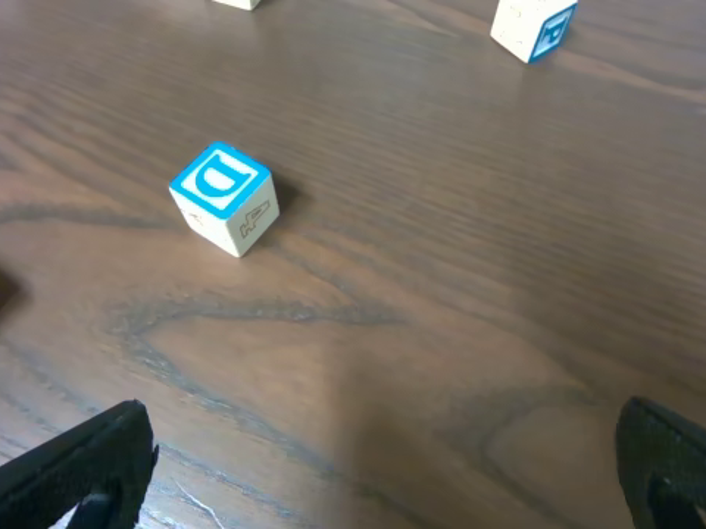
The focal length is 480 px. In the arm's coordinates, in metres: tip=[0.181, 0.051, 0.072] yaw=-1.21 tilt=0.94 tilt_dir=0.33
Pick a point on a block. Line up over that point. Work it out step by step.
Block: pixel (222, 190)
Spot straight below the gripper: (366, 477)
Offset right in the picture ≈ -0.059 m
Offset up in the picture ≈ 0.099 m
Picture right, in the arm's axes = (cos(yaw), sin(yaw)) = (cos(-1.21), sin(-1.21)) = (0.353, -0.936)
Picture up, in the arm's axes = (-sin(yaw), cos(yaw)) = (0.936, 0.353)
Move = offset right * picture right + offset up * picture up = -0.059 * (0.353, -0.936) + 0.099 * (0.936, 0.353) = (0.072, 0.090) m
New position = tip + move = (0.181, 0.051) + (0.072, 0.090) = (0.253, 0.141) m
Length of the move = sqrt(0.072^2 + 0.090^2) = 0.115 m
Already lined up (within 0.02 m)? 0.115 >= 0.02, so no
